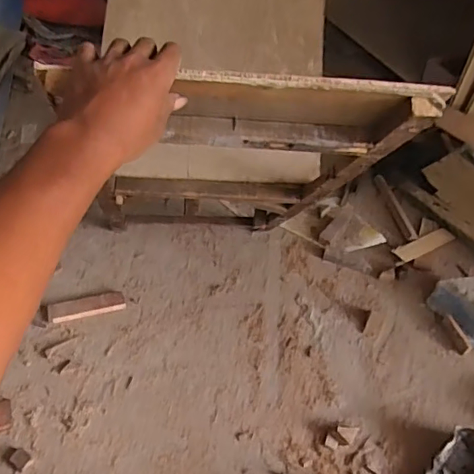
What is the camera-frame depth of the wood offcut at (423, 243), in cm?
113.5
